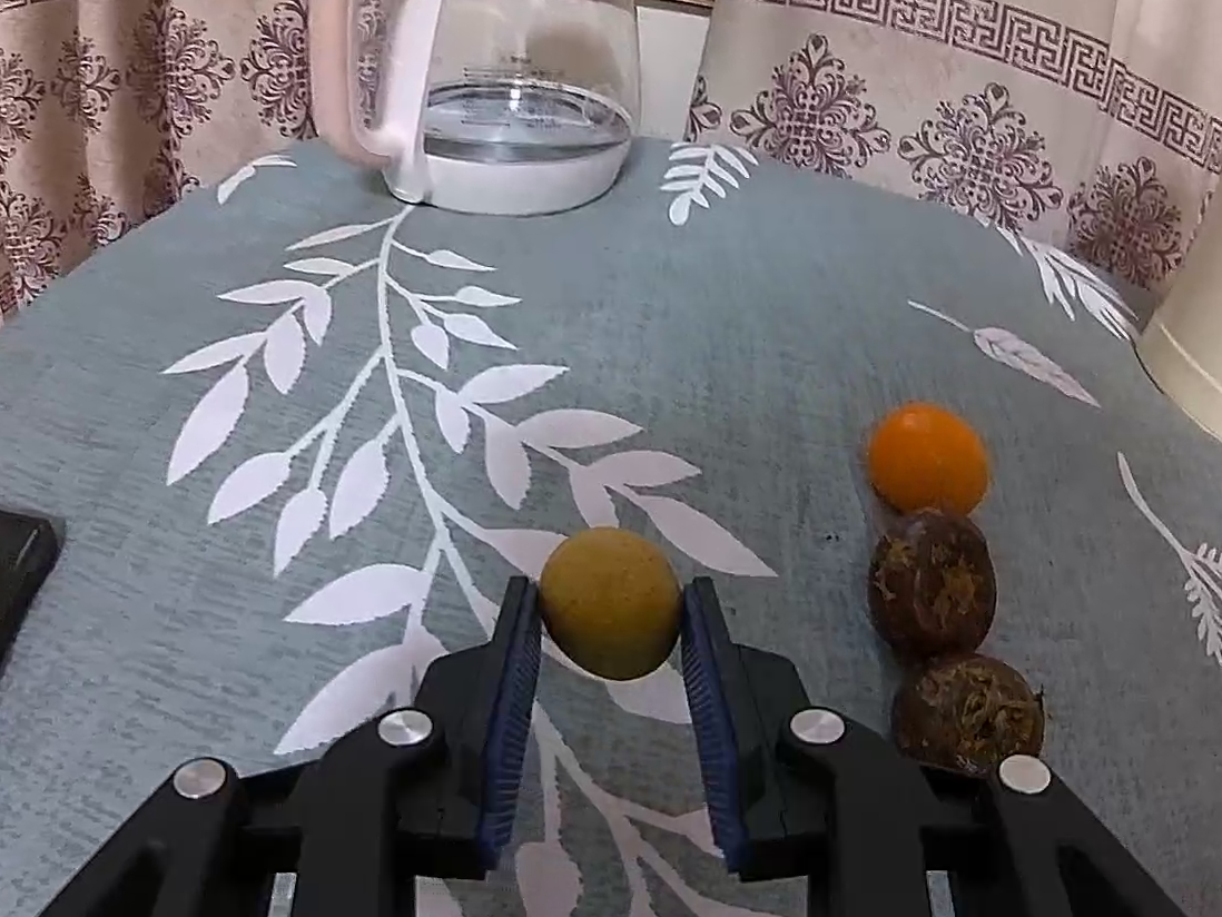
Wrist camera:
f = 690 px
1. Loading items starting from the right side of the image, is the dark brown fruit near (x=967, y=711) loaded after or before the yellow-green fruit near (x=609, y=595)?
Before
2. If you nudge a selection box from the dark brown fruit near (x=967, y=711) to the yellow-green fruit near (x=609, y=595) on this image using arrow keys, do you press left or right?
Left
